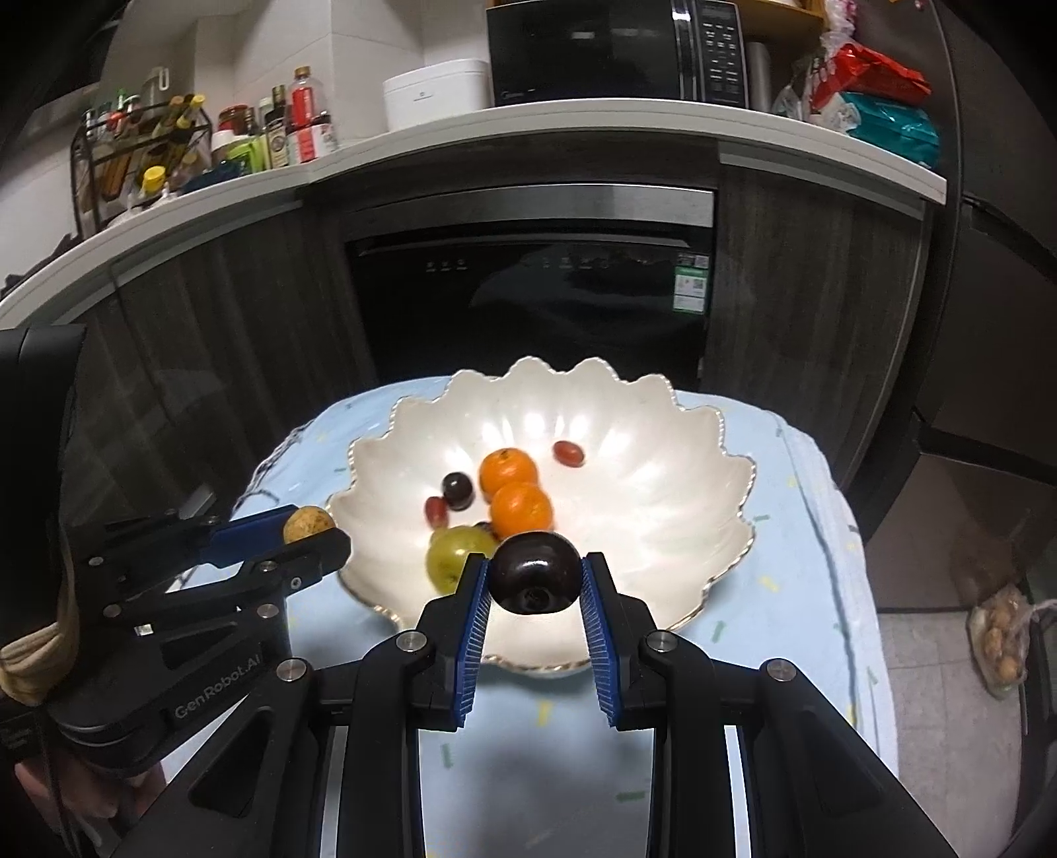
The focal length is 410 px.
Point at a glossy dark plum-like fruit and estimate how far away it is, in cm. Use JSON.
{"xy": [535, 573], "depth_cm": 10.7}
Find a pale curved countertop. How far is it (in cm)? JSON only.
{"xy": [459, 123], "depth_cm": 38.4}
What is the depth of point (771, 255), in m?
0.41
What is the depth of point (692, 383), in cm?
57.4
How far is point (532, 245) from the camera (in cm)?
51.2
